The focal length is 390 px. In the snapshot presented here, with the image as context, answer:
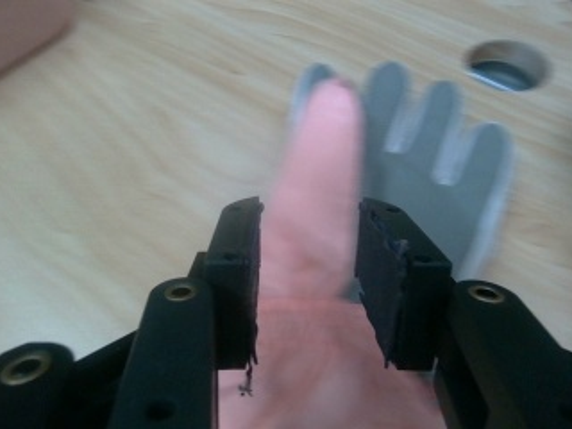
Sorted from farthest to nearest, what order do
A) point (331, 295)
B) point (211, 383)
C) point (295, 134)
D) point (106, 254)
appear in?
point (106, 254) > point (295, 134) > point (331, 295) > point (211, 383)

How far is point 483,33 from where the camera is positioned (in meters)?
0.271

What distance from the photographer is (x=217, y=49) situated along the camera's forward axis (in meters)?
0.285

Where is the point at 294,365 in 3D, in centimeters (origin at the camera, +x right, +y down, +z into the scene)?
(0.3, 5.1, 13.2)

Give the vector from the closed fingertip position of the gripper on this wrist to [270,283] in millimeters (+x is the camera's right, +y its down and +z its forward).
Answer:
(-10, 21, 40)

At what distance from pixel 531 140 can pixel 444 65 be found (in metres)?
0.075

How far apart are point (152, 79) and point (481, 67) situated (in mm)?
224

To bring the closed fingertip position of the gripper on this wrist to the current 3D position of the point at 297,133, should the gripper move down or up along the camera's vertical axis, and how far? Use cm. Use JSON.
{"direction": "up", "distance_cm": 4.3}

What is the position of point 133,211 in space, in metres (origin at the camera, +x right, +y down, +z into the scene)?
(-0.087, -0.002, 0.217)

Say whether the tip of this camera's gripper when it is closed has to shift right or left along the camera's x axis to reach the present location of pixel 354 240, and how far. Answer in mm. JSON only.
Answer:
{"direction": "right", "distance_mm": 22}

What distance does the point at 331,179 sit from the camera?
0.523 feet

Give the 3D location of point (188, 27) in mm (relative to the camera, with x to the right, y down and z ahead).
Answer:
(-77, -147, 301)

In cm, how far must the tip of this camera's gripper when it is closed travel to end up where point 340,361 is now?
4.9

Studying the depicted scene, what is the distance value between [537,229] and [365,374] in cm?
12.7

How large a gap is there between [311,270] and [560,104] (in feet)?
0.634

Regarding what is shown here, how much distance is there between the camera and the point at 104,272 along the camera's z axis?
199mm

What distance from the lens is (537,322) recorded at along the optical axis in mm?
64

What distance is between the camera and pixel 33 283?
0.199 m

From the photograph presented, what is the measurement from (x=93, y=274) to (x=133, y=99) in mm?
129

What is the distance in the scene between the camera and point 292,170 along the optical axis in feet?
0.543

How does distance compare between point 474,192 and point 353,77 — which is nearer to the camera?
point 474,192

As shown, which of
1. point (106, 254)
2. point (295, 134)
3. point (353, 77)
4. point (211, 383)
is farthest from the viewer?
point (353, 77)

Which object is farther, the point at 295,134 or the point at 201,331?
the point at 295,134

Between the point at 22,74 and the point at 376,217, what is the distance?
1.034ft

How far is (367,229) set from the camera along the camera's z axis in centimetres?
9.8

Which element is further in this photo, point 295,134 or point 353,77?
point 353,77

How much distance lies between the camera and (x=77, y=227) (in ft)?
0.703
